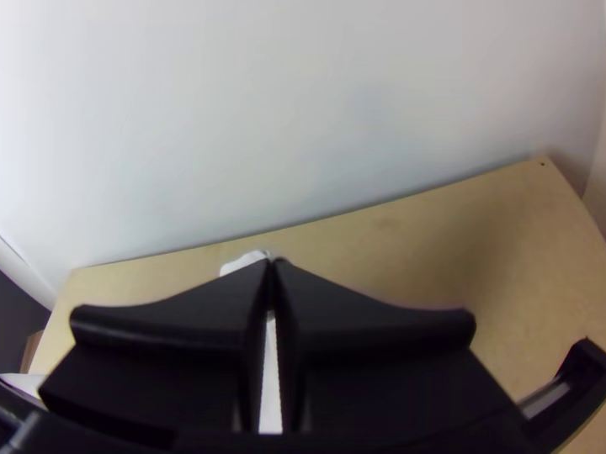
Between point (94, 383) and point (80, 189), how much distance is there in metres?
0.604

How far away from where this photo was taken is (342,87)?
335 mm

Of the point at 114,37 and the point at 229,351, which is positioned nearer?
the point at 229,351

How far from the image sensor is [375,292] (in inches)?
13.62

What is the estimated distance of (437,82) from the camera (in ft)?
1.069

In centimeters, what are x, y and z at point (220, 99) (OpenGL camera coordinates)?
(-10.8, 16.8, -34.4)

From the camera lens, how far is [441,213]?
0.378m

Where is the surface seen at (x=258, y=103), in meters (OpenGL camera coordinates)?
(-0.056, 0.161, -0.352)

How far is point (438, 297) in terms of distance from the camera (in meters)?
0.308

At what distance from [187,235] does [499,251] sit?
0.540m

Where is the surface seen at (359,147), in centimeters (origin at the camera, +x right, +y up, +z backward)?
(8.4, 11.4, -40.5)

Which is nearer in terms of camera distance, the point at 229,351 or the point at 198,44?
the point at 229,351

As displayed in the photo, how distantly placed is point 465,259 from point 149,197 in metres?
0.516

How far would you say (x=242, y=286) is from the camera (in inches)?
2.78

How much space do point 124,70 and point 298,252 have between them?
1.211 feet

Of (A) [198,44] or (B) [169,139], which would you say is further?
(B) [169,139]

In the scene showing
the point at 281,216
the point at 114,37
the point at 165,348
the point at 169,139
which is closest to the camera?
the point at 165,348

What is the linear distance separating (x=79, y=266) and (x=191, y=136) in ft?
2.098

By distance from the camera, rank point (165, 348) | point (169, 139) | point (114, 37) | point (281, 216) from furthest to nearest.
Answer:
point (281, 216) → point (169, 139) → point (114, 37) → point (165, 348)

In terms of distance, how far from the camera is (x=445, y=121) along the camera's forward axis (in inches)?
14.50

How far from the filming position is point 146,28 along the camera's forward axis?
0.842 feet

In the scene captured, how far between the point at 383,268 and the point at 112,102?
45.2 cm

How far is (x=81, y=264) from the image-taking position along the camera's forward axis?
26.32 inches
